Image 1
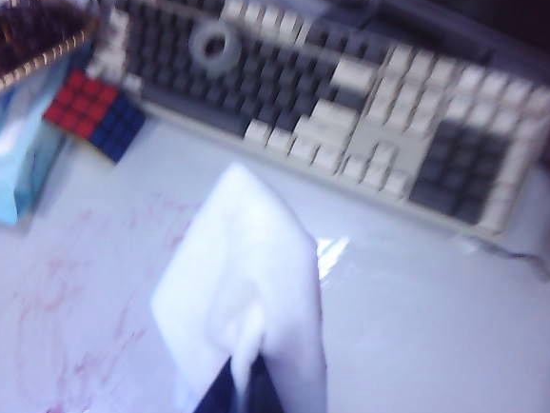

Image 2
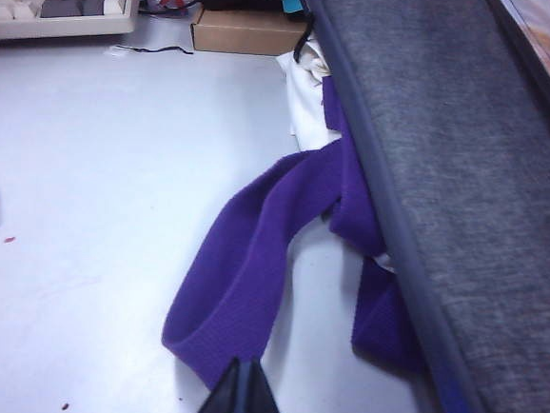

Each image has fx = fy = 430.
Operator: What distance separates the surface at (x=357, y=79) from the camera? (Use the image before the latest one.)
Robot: roughly 39.8 cm
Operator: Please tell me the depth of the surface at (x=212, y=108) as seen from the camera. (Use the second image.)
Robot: roughly 38.3 cm
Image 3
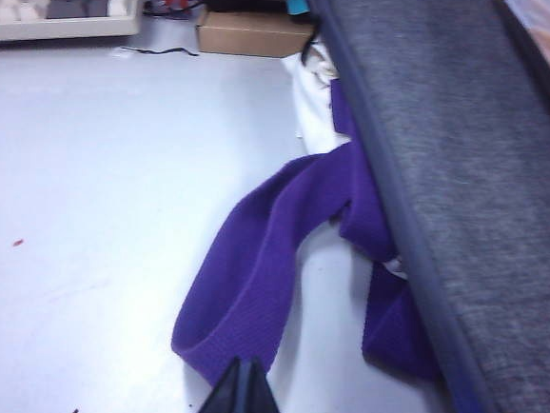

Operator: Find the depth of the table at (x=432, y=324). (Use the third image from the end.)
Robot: roughly 38.3 cm
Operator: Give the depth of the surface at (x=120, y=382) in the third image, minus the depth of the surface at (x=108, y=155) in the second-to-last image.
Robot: -11.9 cm
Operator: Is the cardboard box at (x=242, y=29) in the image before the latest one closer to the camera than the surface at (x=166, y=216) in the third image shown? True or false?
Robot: false
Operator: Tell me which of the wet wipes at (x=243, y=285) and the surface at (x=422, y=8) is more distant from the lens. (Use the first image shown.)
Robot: the surface at (x=422, y=8)
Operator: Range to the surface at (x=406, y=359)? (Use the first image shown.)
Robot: roughly 37.9 cm
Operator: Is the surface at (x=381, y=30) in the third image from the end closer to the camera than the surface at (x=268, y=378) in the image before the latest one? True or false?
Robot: false
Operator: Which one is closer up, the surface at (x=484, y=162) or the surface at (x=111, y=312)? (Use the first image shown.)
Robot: the surface at (x=484, y=162)
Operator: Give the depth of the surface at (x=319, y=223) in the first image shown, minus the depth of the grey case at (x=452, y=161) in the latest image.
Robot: 21.5 cm
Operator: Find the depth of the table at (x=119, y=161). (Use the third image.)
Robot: roughly 32.6 cm
